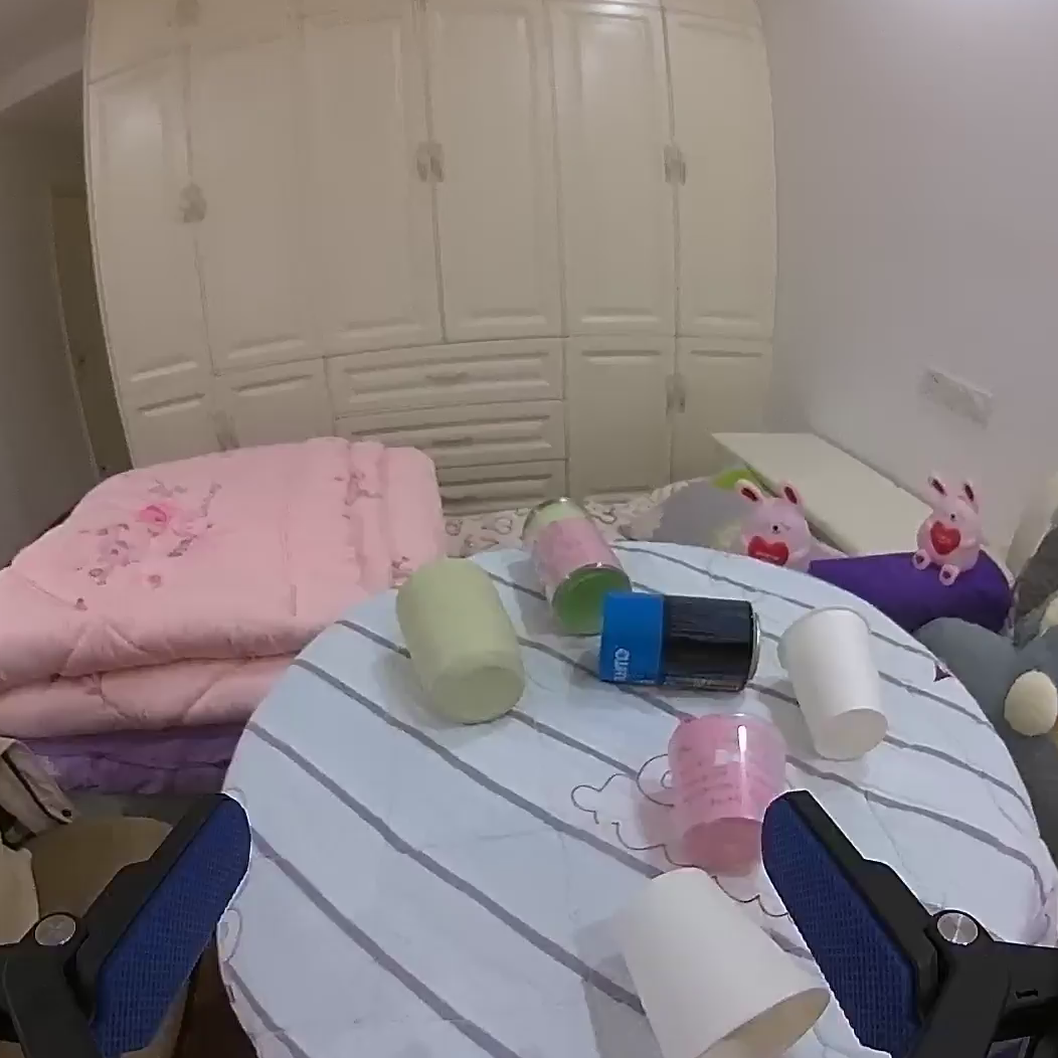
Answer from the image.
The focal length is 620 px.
Which of the two gets the larger horizontal pixel coordinate, the pale green cup at pixel [456, 626] or the white paper cup at pixel [724, 998]?

The white paper cup.

Seen from the camera, does reaching the white paper cup at pixel [724, 998] from its left put the hand between the pale green cup at pixel [456, 626] and the white paper cup at pixel [724, 998]?

Yes.

Should someone behind the camera, looking the same way, grab the pink cup at pixel [729, 762] with their left or right hand to avoid reaching across their body?

Right.

